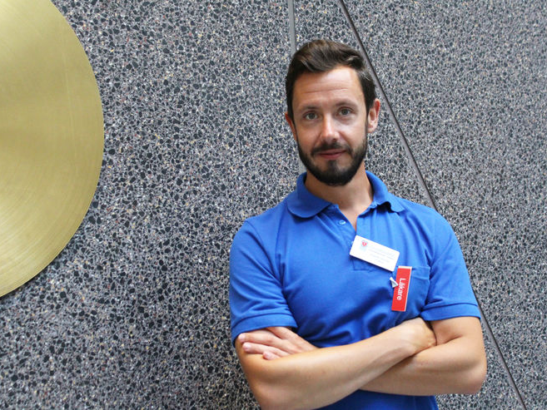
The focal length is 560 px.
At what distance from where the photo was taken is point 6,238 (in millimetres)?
1155

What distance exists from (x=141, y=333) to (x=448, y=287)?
690 millimetres

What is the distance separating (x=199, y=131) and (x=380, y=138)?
0.58 m

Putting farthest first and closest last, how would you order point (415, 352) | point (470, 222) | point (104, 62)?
point (470, 222) > point (104, 62) > point (415, 352)

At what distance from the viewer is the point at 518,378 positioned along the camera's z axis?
1874mm

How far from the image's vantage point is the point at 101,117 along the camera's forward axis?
49.5 inches

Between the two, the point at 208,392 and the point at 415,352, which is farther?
the point at 208,392

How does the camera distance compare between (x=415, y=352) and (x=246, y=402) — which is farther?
(x=246, y=402)

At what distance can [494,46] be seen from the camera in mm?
1903

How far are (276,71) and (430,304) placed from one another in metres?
0.75

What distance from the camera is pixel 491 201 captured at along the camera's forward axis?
1863 mm

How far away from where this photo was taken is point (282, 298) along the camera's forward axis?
1.07m

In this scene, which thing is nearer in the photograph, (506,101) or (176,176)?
(176,176)

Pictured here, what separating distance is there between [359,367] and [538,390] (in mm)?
1237

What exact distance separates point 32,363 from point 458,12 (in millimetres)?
1615

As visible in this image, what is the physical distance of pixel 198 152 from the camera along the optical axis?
54.7 inches

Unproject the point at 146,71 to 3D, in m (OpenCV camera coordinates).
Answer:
(-0.30, -0.32, 1.33)

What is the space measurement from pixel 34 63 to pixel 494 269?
1496 mm

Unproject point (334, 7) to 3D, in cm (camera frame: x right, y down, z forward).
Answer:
(18, -57, 162)

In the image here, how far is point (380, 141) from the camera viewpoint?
5.51ft

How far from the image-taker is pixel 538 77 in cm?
199

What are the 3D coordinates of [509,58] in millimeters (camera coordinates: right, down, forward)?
(812, -503, 1932)

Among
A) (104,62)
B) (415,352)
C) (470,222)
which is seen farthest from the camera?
(470,222)
